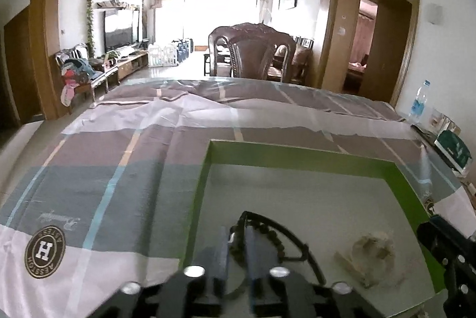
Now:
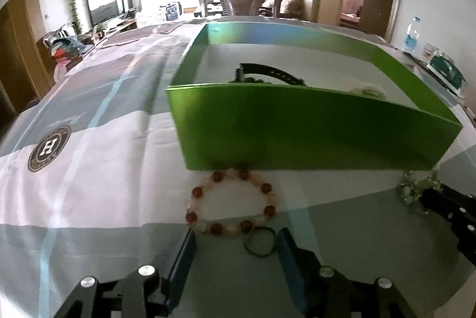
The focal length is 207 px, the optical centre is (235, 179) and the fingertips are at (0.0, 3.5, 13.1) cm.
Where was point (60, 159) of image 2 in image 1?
[59, 277]
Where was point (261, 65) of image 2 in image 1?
[264, 217]
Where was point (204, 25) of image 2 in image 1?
[209, 142]
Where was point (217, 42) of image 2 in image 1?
[222, 162]
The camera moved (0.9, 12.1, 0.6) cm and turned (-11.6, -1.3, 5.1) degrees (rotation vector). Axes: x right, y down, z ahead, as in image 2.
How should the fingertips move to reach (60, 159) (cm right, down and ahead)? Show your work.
In image 1: (59, 277)
Lens distortion: too large to triangulate
Estimated depth: about 17.2 cm
Right of the camera: about -20.0 cm
Down from the camera: about -2.4 cm
From the fingertips = (right, down, depth) - fingertips = (-20.0, -2.4, 17.2) - (0.0, 3.5, 13.1) = (-20.0, -5.9, 4.1) cm
Between the fingers? no
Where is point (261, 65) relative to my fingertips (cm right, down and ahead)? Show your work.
In image 1: (264, 217)
Lens distortion: too large to triangulate
Estimated depth: about 20.1 cm
Right of the camera: about 2.9 cm
Down from the camera: about -12.6 cm
From the fingertips = (right, down, depth) - fingertips = (2.9, -12.6, 20.1) - (0.0, 3.5, 13.1) = (2.9, -16.1, 7.0) cm
Between the fingers? no
